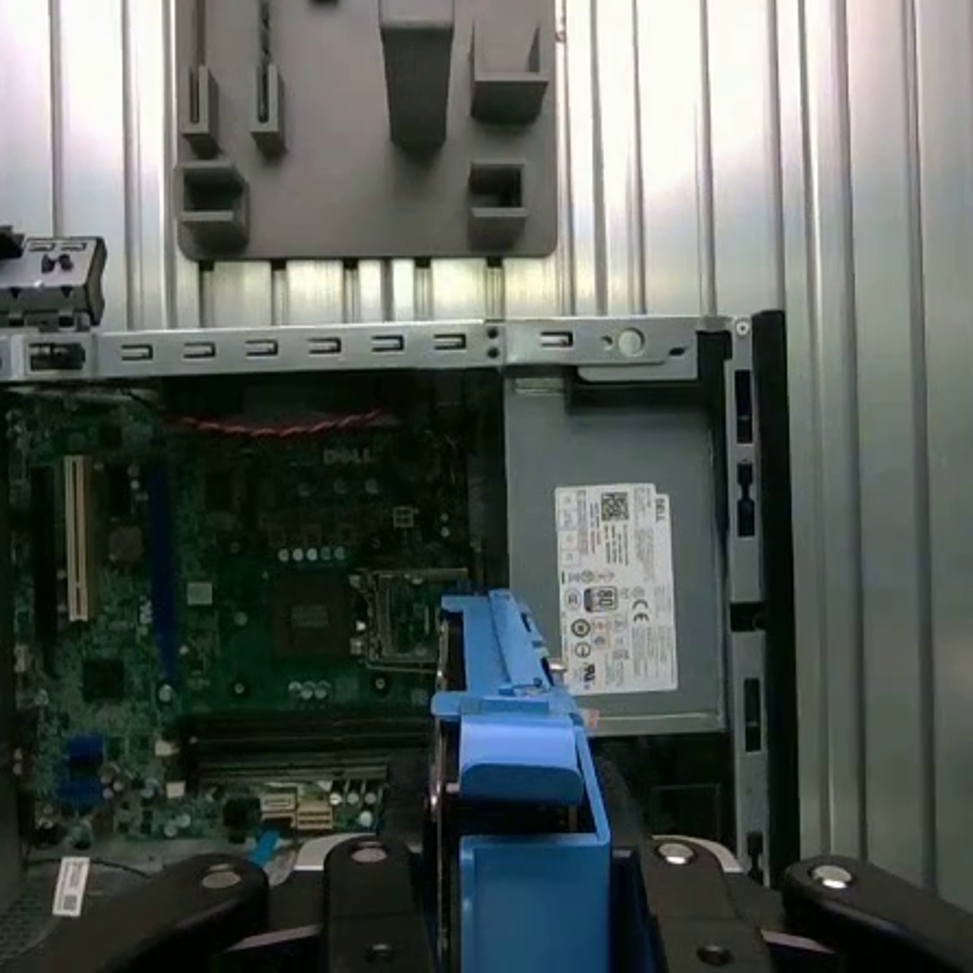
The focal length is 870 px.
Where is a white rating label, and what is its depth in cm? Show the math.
Location: (613, 593)
Edge pixels: (611, 486), (621, 693)
Span in pixels = √((621 - 611)² + (693 - 486)²) = 207 px
True span ≈ 7.7 cm
Distance from the camera = focal length × true span / span in pixels = 870 × 7.7 / 207 = 32.4 cm
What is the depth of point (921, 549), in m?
0.487
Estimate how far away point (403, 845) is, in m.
0.113
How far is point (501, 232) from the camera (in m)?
0.459
